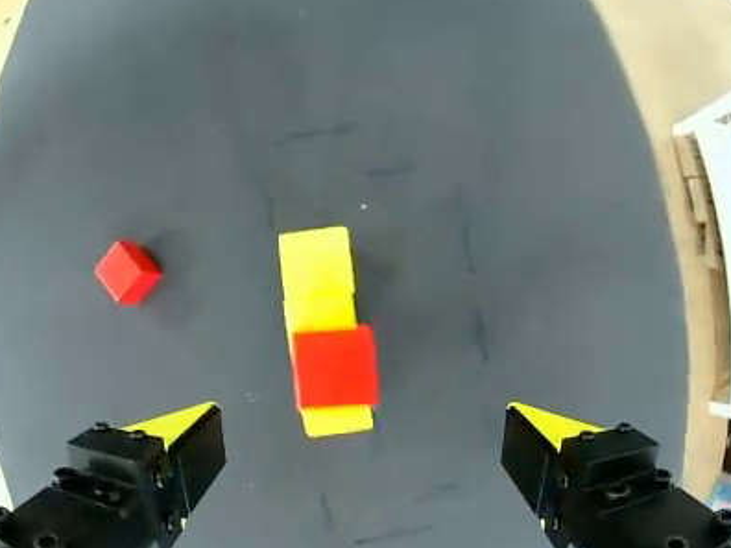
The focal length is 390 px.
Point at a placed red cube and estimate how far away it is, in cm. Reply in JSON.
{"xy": [335, 364], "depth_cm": 16.1}
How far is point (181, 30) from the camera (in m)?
0.26
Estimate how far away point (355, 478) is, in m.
0.25
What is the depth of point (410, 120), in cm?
27.2
